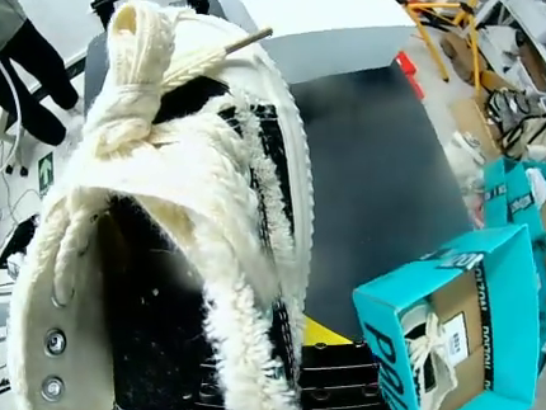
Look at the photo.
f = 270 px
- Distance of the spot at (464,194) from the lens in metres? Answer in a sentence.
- The spot at (464,194) sits 1.19 m from the camera.
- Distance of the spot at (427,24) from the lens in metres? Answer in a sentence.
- The spot at (427,24) sits 1.44 m from the camera.
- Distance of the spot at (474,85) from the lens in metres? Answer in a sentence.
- The spot at (474,85) sits 1.37 m from the camera.
